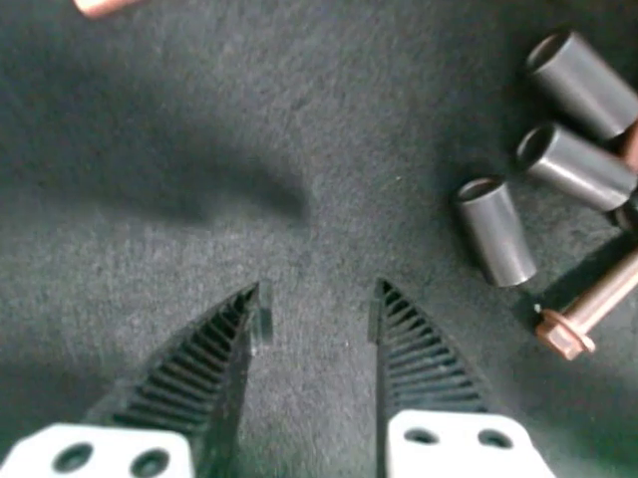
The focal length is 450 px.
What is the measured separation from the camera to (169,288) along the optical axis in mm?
157

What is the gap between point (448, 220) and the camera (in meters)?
0.16

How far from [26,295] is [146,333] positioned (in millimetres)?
42

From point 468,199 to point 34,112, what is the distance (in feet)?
0.46

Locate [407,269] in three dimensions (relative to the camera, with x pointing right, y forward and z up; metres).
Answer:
(0.034, 0.160, -0.014)

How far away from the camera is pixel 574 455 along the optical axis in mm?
179

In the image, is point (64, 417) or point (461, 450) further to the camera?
point (64, 417)

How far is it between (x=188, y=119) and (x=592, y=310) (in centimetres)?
15.3

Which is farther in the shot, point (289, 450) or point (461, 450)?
point (289, 450)

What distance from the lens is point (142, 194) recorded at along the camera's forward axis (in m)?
0.15

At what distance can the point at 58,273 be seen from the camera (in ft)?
0.51

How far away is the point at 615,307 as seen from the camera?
6.63 inches

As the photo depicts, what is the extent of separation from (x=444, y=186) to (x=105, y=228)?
11.5cm

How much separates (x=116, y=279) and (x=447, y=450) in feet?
0.40

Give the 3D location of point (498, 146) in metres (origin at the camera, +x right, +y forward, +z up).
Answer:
(0.063, 0.152, 0.028)

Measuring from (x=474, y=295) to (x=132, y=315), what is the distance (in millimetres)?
121

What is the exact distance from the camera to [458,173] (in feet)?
0.50

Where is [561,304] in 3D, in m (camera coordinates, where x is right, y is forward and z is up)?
(0.092, 0.165, -0.027)

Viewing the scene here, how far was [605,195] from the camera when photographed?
141 mm

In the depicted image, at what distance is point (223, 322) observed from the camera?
113 mm

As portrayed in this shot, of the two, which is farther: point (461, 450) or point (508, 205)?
point (508, 205)
